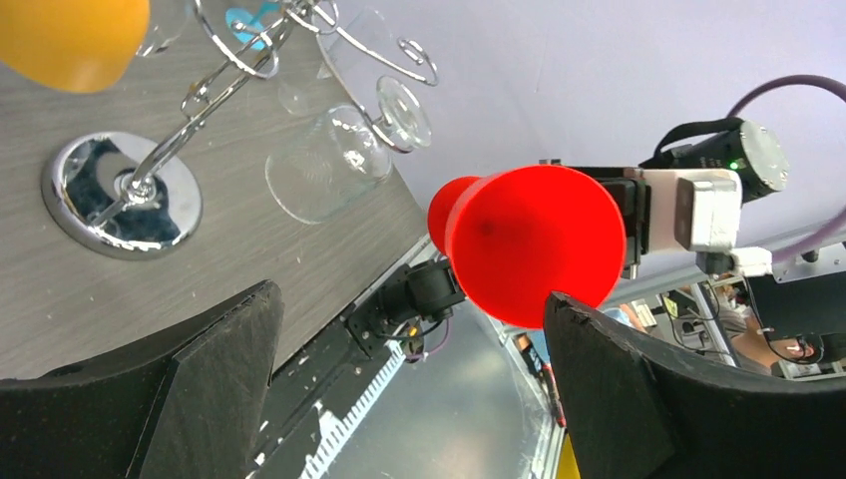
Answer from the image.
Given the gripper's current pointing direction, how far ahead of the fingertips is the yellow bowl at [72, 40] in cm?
About 17.8 centimetres along the axis.
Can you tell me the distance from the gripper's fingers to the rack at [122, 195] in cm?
I estimate 42.8 centimetres.
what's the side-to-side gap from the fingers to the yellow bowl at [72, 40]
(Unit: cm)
About 20.9 centimetres left.
